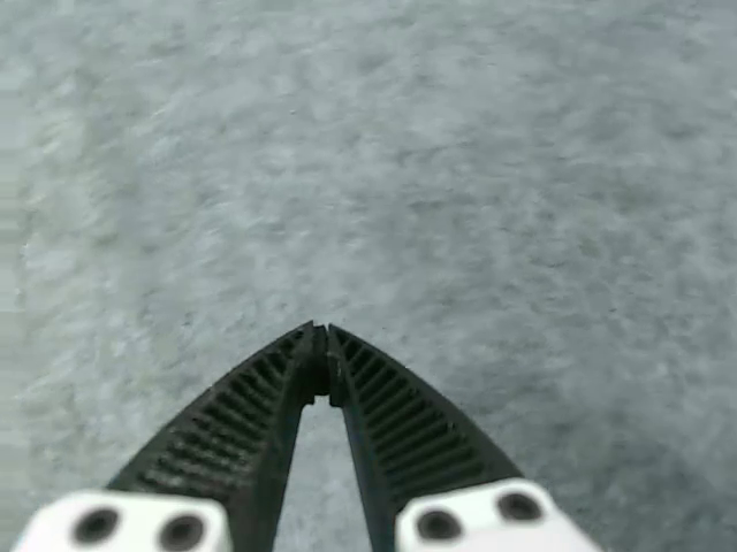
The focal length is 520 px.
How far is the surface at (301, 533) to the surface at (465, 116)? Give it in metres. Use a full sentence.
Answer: Between the surface at (301, 533) and the surface at (465, 116), the distance is 0.148 metres.
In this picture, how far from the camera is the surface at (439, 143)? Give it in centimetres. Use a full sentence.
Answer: The z-distance from the camera to the surface at (439, 143) is 18.2 centimetres.
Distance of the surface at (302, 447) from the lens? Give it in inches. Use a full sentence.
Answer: From the viewpoint of this photo, the surface at (302, 447) is 6.7 inches away.
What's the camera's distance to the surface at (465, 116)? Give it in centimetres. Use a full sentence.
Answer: The z-distance from the camera to the surface at (465, 116) is 18.2 centimetres.
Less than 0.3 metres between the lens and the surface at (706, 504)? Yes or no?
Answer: yes
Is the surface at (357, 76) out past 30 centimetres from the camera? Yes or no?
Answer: no
